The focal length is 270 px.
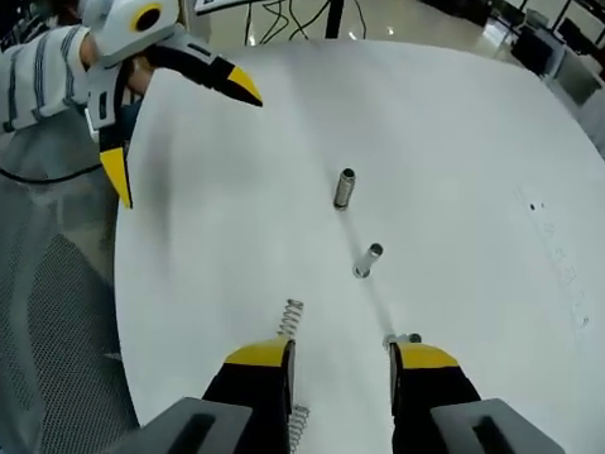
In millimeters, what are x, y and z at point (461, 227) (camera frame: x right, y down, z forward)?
(193, 0, 285)

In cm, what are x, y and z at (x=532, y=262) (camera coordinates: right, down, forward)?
(31.1, 5.0, 26.3)

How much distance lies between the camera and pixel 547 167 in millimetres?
348

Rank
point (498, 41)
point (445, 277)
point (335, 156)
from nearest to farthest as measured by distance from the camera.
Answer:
point (445, 277)
point (335, 156)
point (498, 41)

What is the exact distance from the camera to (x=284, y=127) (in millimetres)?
346

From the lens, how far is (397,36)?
6.740ft

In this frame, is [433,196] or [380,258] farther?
[433,196]

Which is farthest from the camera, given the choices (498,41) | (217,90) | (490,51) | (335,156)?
(498,41)

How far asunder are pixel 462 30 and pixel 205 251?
4.296 m

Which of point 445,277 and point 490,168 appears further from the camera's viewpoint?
point 490,168

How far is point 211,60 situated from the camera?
0.210 m

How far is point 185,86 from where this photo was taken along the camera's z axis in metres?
0.395

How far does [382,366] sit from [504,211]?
0.272 metres

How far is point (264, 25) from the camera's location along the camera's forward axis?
1.697 m

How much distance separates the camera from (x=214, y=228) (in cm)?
27.8

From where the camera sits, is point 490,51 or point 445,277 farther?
point 490,51

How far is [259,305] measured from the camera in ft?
0.801

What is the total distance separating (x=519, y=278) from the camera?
0.831 feet

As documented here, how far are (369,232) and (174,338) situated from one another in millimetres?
230

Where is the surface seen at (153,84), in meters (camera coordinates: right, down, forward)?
(-0.299, -0.271, 0.407)

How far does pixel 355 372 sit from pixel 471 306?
14.7 centimetres

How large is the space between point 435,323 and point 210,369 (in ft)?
0.741

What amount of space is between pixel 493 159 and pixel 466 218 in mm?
147
